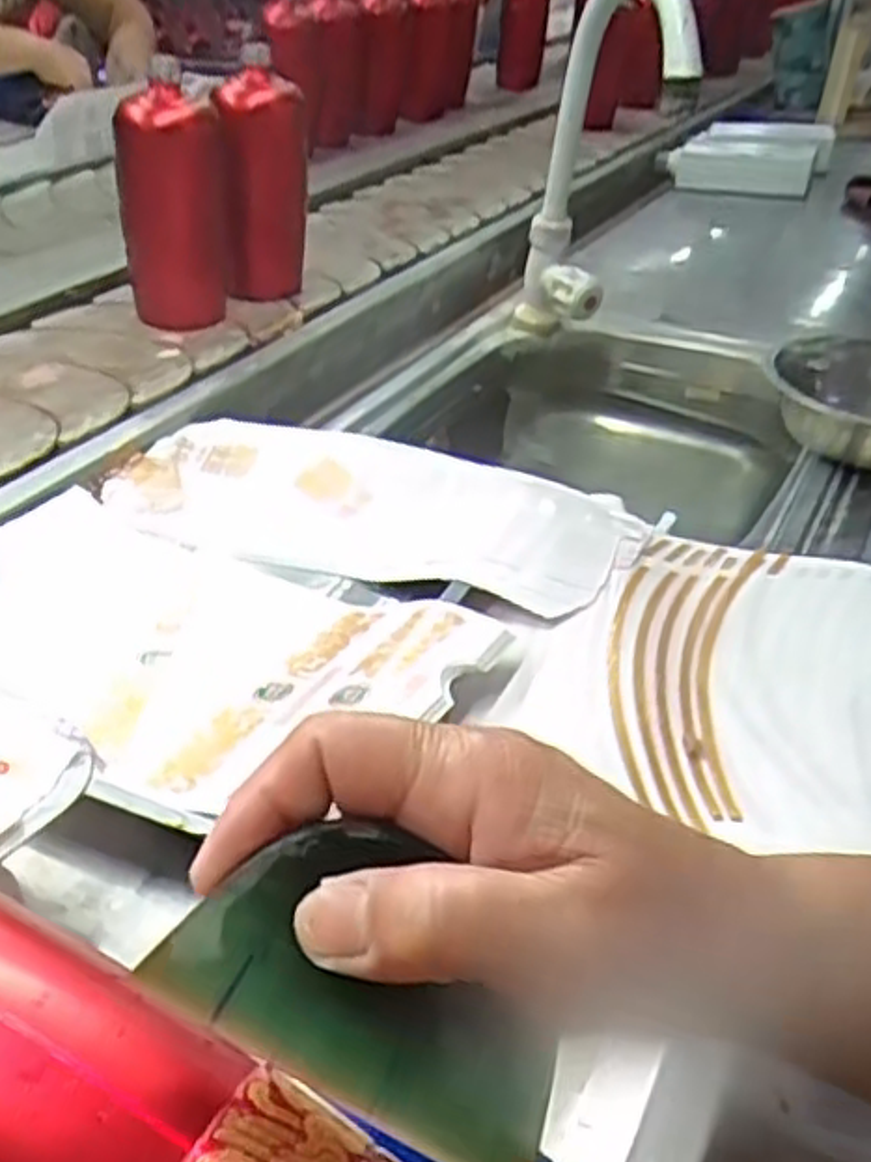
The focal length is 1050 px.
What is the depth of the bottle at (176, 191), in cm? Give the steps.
Opposite edges: (164, 82), (176, 332)
Actual size ≈ 21.0 cm
Size in the image = √((176 − 164)² + (332 − 82)²) = 250 px
Depth = focal length × actual size / size in the image = 1050 × 21.0 / 250 = 88.2 cm
